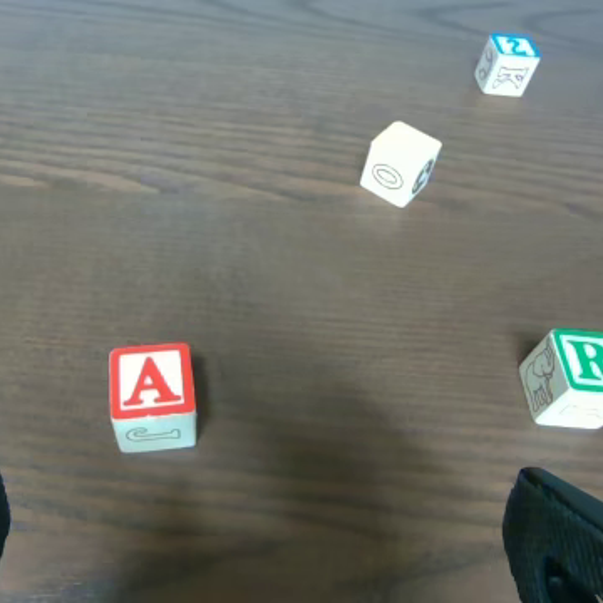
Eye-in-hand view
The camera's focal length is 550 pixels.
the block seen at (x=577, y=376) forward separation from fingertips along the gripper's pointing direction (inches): 4
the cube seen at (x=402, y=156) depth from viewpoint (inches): 11
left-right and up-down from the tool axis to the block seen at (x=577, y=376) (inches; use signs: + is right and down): (5, 2)
